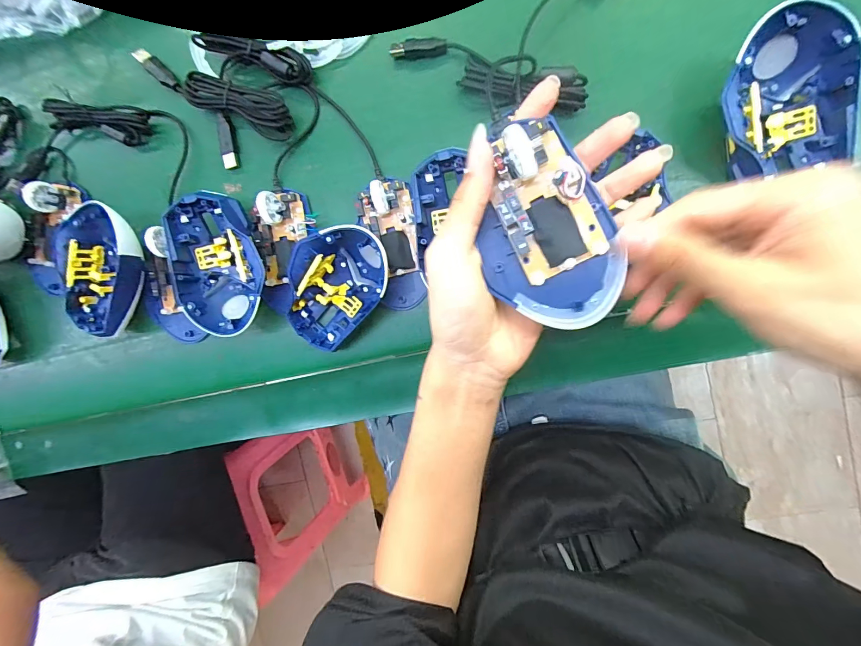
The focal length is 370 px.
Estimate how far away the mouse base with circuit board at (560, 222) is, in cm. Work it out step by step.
Edge pixels: (509, 118), (567, 330)
Real size ≈ 11.6 cm
Size in pixels = √((567 - 509)² + (330 - 118)²) = 220 px
Distance = focal length × real size / size in pixels = 370 × 11.6 / 220 = 19.5 cm
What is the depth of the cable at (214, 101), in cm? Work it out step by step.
Edge pixels: (139, 49), (238, 168)
Real size ≈ 13.7 cm
Size in pixels = √((238 - 139)² + (168 - 49)²) = 155 px
Distance = focal length × real size / size in pixels = 370 × 13.7 / 155 = 32.7 cm
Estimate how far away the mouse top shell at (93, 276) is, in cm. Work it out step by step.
Edge pixels: (88, 200), (115, 337)
Real size ≈ 12.9 cm
Size in pixels = √((115 - 88)² + (337 - 200)²) = 140 px
Distance = focal length × real size / size in pixels = 370 × 12.9 / 140 = 34.1 cm
